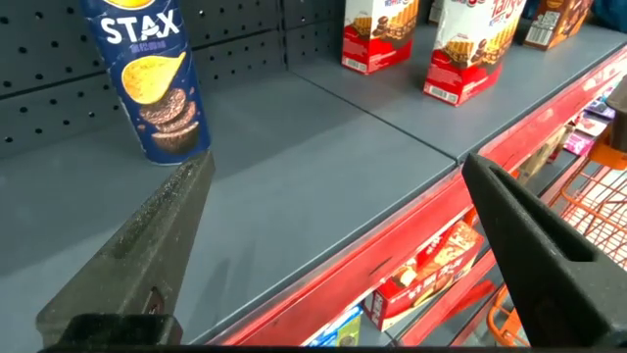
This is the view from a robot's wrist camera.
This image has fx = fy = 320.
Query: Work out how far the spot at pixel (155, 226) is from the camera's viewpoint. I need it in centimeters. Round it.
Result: 9 cm
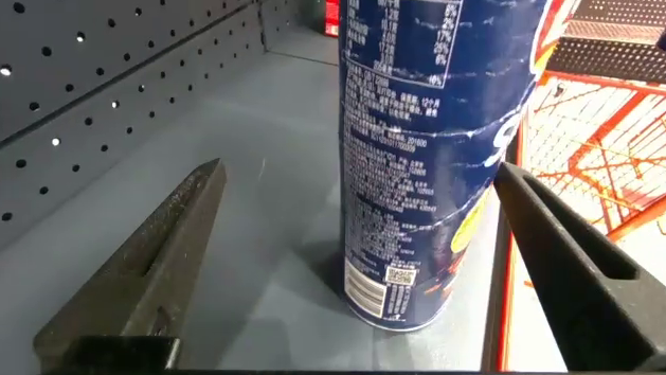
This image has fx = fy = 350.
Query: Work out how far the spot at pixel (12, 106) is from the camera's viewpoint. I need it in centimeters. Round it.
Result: 20 cm
